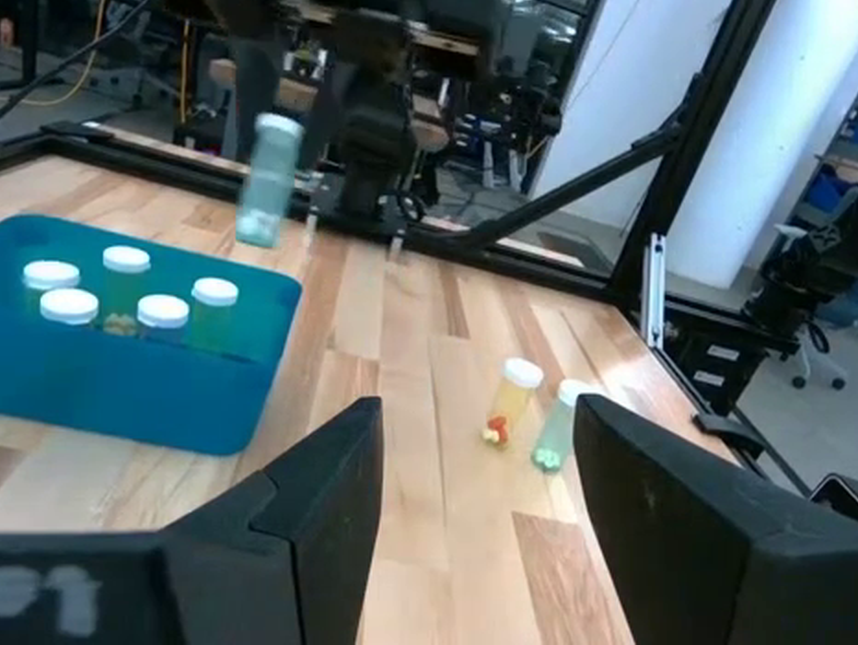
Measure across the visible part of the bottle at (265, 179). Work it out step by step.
Physical size ≈ 2.2 cm
Endpoints: (250, 177), (294, 185)
Size in the image = √((294 - 250)² + (185 - 177)²) = 45 px
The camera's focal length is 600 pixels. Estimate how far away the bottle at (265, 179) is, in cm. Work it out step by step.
Distance from the camera = focal length × physical size / size in the image = 600 × 2.2 / 45 = 29.3 cm
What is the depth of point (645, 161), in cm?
72.7
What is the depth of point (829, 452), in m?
2.487
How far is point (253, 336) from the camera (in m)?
0.428
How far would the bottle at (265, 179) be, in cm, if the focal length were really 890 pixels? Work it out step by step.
Distance from the camera = focal length × physical size / size in the image = 890 × 2.2 / 45 = 43.5 cm
